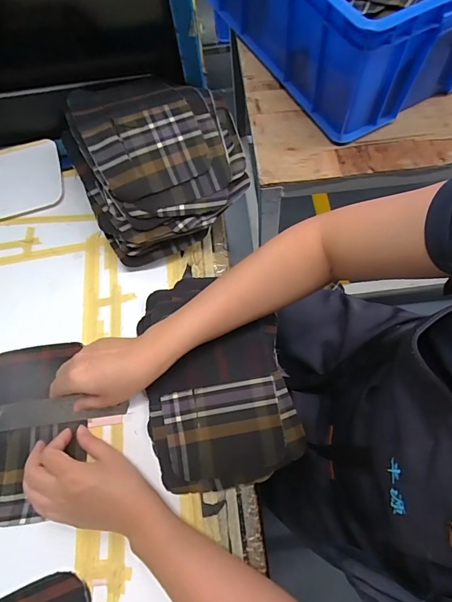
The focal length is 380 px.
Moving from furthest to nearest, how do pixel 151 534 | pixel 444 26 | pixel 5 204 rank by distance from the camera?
pixel 5 204
pixel 444 26
pixel 151 534

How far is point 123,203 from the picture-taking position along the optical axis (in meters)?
0.476

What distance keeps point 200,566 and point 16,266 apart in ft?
1.464

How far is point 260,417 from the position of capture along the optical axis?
451 mm

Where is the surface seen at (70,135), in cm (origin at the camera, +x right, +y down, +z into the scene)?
(-19.4, -20.7, 48.2)

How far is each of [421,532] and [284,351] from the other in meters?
0.359

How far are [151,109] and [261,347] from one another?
1.064 ft

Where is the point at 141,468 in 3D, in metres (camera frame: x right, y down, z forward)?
(-0.095, 0.190, 0.449)

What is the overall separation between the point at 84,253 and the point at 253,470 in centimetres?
36.9

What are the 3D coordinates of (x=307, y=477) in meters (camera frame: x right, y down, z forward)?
(0.118, 0.254, 0.560)

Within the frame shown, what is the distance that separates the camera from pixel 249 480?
0.433 metres

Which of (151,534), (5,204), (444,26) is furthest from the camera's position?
(5,204)

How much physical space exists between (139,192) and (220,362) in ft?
0.751

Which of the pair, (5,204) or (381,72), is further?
(5,204)

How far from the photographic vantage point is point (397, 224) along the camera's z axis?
33.6 cm

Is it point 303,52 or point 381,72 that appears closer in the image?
point 381,72

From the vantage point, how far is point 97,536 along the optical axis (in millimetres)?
424

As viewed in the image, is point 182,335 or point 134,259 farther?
point 134,259

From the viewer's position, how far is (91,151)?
45.9cm

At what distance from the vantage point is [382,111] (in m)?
0.611

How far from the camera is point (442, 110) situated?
644 millimetres

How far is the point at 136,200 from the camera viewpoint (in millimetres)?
468

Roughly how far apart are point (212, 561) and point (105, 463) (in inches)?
5.63
